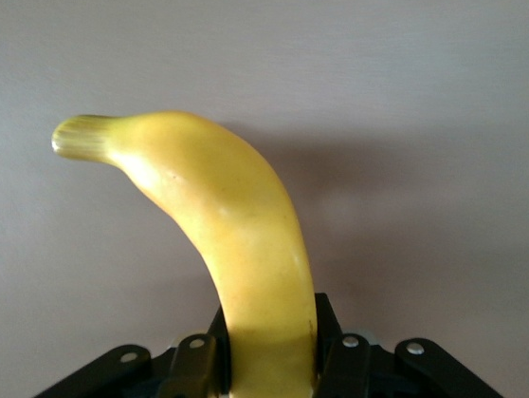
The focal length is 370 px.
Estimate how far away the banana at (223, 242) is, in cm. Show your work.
Physical size ≈ 10.4 cm
Edges: (132, 116), (315, 369)
Apparent size = sqrt((315 - 132)^2 + (369 - 116)^2) = 312 px
Depth = focal length * physical size / apparent size = 370 * 10.4 / 312 = 12.3 cm
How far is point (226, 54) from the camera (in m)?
0.17
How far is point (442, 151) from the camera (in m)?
0.17
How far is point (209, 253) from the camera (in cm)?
11.6
